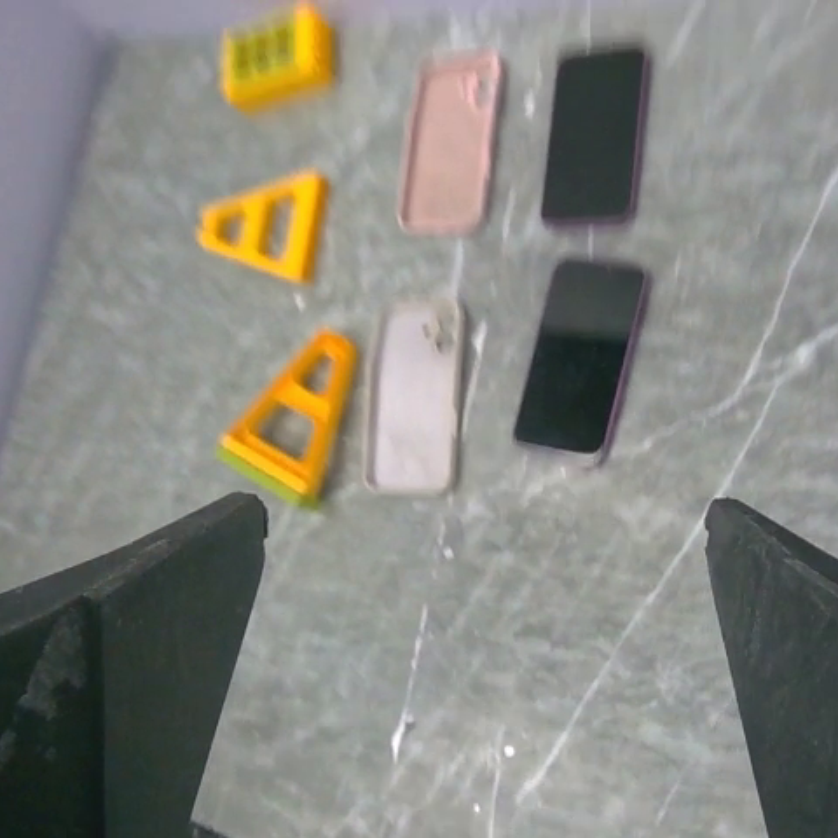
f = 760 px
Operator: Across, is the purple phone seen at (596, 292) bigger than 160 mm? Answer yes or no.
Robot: no
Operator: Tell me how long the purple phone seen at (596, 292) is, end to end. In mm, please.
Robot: 138 mm
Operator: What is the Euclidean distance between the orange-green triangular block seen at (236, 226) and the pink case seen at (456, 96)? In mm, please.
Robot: 234 mm
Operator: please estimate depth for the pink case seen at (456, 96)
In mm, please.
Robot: 631 mm
